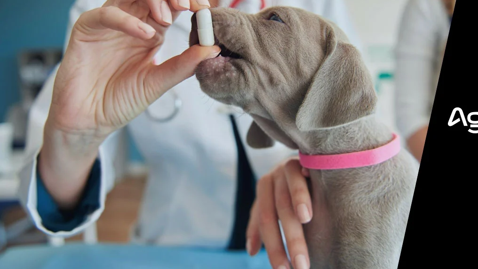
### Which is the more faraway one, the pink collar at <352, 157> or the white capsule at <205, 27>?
The pink collar

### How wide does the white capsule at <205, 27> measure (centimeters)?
1 cm

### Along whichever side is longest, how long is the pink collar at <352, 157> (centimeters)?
7 cm

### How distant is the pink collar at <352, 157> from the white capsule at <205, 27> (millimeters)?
148 mm

